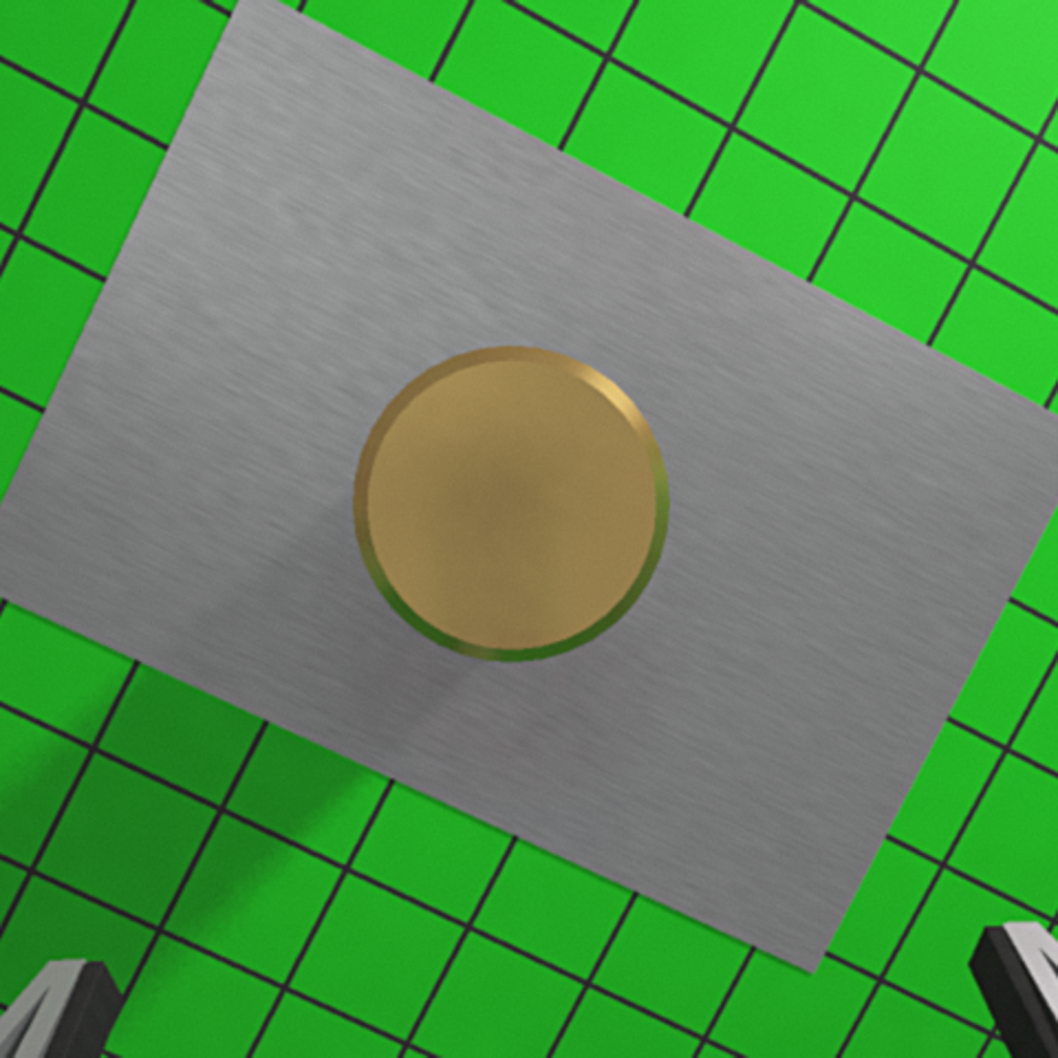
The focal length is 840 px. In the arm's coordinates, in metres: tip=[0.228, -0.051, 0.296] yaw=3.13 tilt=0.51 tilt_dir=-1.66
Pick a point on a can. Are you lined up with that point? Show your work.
Can: pixel (510, 503)
Spot straight below the gripper: (512, 641)
Gap right in the image: about -0.001 m
Gap up in the image: about 0.053 m
Image right, in the arm's axes = (cos(yaw), sin(yaw)) = (cos(3.13), sin(3.13)) = (-1.000, 0.012)
Image up, in the arm's axes = (-sin(yaw), cos(yaw)) = (-0.012, -1.000)
Move = gap right * image right + gap up * image up = -0.001 * (-1.000, 0.012) + 0.053 * (-0.012, -1.000) = (0.000, -0.053) m
Goal = tip + move = (0.228, -0.051) + (0.000, -0.053) = (0.228, -0.104) m
Distance to move = sqrt(0.000^2 + (-0.053)^2) = 0.053 m
Lined up (within 0.02 m)? 0.053 >= 0.02, so no
